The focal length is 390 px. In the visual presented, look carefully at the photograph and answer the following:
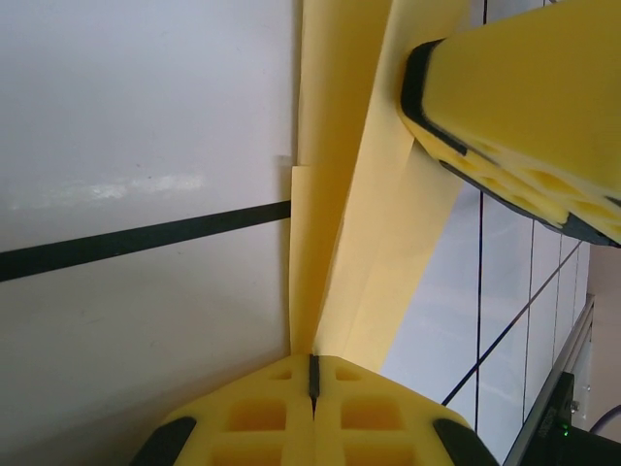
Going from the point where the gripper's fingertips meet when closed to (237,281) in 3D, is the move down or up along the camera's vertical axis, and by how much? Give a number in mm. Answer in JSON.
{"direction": "up", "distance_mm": 25}

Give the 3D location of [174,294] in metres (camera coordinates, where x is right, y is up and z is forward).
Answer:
(-0.025, -0.011, 0.071)

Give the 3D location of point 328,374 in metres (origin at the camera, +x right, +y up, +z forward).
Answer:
(0.004, -0.029, 0.080)

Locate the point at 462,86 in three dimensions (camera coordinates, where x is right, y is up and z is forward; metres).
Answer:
(0.029, 0.028, 0.072)

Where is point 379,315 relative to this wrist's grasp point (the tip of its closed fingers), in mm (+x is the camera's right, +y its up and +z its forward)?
(21, 9, 28)

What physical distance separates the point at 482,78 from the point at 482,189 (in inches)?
2.30

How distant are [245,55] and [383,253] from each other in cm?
6.9

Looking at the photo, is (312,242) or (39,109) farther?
(312,242)

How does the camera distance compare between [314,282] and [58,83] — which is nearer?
[58,83]

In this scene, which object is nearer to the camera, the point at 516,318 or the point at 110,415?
the point at 110,415

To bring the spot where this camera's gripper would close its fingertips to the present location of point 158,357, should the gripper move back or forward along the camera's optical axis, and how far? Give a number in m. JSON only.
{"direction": "back", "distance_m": 0.024}

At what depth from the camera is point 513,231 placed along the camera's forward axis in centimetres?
22.7

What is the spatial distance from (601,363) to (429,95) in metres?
0.682

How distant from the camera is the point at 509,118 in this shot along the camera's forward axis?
6.7cm

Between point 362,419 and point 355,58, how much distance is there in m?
0.077

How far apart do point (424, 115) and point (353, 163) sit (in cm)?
2.0

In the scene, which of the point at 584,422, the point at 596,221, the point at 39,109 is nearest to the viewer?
the point at 39,109

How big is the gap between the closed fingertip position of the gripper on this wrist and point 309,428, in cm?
3.3

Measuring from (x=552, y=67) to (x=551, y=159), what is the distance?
0.59 inches

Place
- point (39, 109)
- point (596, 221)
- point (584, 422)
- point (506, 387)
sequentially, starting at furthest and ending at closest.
point (584, 422)
point (506, 387)
point (596, 221)
point (39, 109)

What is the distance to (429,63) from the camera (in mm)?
77

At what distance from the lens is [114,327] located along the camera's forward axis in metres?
0.064

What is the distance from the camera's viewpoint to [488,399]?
0.220m

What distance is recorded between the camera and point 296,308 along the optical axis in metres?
0.093

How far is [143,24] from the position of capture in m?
0.063

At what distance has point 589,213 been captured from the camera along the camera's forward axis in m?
0.080

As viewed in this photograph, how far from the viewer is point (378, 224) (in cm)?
10.6
